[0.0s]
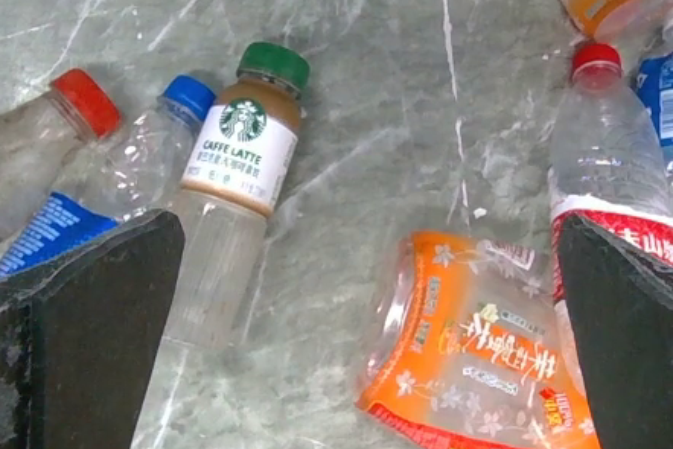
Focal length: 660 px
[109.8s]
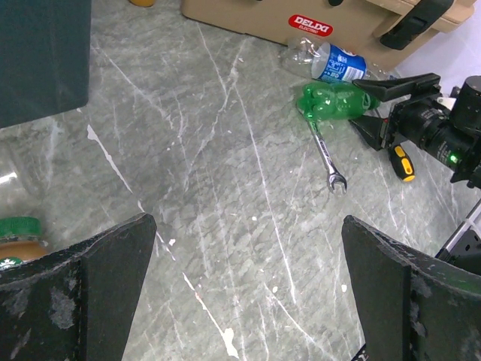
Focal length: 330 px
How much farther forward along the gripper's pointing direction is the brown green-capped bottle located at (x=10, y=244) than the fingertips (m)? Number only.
0.05
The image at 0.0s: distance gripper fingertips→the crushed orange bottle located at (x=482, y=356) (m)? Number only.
0.23
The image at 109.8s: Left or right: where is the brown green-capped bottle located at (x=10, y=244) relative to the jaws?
left
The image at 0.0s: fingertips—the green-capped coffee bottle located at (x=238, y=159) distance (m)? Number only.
0.21
